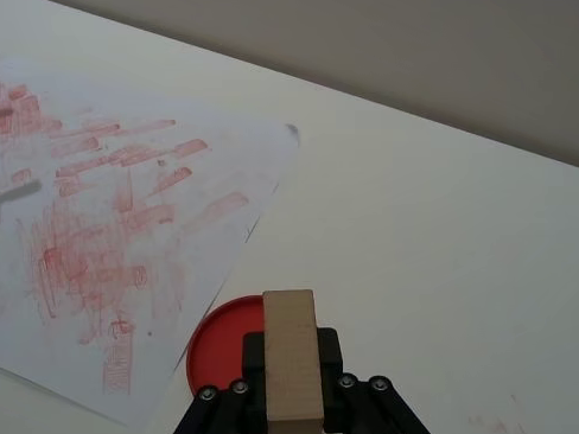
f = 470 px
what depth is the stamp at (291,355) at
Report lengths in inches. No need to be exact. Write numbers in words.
Six inches.
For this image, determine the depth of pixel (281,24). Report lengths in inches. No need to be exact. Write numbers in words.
Thirteen inches.
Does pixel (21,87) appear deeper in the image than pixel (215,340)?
Yep.
